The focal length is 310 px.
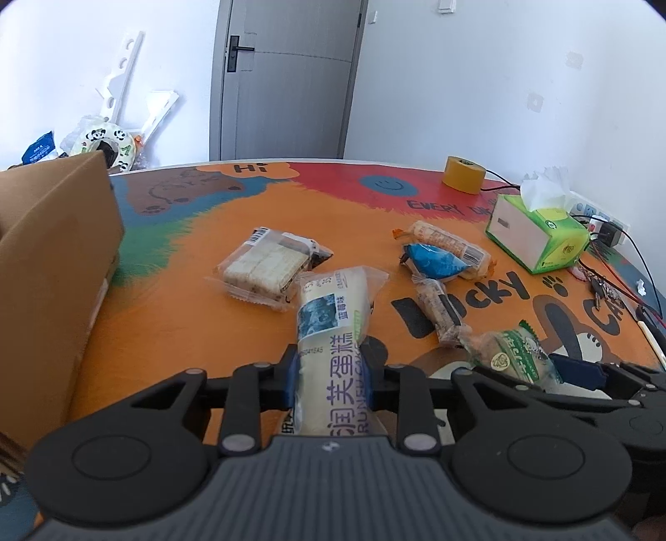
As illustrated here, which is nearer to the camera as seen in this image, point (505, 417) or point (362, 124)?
point (505, 417)

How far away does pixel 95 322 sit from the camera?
0.564ft

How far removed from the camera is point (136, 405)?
0.072m

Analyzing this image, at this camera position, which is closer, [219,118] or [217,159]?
[219,118]

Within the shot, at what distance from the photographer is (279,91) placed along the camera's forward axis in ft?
5.111

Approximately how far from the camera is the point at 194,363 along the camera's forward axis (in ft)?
0.545

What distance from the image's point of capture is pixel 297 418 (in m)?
0.113

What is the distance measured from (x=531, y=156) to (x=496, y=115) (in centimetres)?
19.7

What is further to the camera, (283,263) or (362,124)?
(362,124)

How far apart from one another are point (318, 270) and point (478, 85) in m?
1.013

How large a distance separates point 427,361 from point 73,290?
0.727ft

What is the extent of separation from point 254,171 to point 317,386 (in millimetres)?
397

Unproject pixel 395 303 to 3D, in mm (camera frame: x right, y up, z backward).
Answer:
(50, -18, -235)

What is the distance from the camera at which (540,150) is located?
26.59 inches

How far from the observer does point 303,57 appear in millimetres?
1464

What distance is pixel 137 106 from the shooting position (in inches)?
50.50

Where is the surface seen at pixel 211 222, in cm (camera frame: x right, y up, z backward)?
(-12.3, 6.0, -30.1)

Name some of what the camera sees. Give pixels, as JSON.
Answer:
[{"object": "brown cardboard box", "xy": [54, 266]}]
